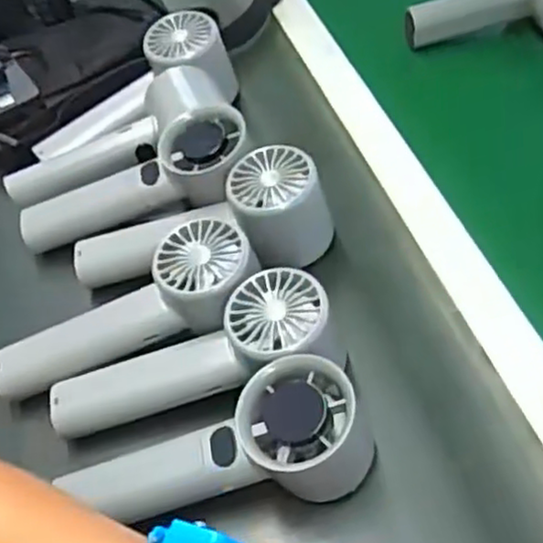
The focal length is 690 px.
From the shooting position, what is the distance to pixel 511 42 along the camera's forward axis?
0.624 m

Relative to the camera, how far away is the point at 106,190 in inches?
18.07

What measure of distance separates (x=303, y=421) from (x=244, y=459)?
3.5 cm

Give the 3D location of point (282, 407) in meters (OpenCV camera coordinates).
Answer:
(0.006, 0.064, 0.324)

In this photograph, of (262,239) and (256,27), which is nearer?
(262,239)

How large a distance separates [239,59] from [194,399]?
31.7 centimetres

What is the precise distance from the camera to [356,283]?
17.25 inches

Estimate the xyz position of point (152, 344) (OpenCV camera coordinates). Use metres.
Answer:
(-0.066, 0.041, 0.390)

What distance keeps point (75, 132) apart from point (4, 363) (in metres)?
0.183

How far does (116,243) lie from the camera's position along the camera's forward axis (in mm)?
441

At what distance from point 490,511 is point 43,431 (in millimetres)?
252

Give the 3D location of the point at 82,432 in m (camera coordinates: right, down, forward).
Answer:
(-0.101, 0.087, 0.379)

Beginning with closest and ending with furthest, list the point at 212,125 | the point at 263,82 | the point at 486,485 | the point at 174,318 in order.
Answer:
1. the point at 486,485
2. the point at 174,318
3. the point at 212,125
4. the point at 263,82

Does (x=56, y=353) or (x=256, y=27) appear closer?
(x=56, y=353)

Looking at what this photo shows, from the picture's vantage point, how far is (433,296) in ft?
1.330

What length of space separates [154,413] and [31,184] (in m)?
0.191

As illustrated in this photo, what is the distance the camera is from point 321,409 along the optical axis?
314mm

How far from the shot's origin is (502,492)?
0.333 m

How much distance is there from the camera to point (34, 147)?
0.503 meters

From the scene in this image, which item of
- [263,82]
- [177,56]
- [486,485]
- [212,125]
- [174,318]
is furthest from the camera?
[263,82]

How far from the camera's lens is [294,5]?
0.627 meters

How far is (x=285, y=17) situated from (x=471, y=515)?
458 millimetres

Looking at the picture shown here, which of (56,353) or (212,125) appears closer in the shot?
(56,353)
